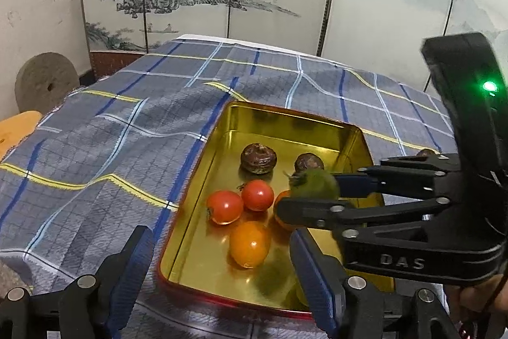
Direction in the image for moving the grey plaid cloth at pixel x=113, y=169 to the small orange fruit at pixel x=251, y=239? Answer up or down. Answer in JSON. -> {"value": "down"}
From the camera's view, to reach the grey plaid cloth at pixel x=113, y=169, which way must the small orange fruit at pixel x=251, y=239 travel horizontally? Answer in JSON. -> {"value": "left"}
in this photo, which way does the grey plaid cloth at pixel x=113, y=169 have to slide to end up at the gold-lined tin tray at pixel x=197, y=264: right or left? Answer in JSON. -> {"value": "right"}
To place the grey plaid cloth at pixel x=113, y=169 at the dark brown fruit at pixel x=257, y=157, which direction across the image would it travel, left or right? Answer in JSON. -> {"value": "right"}
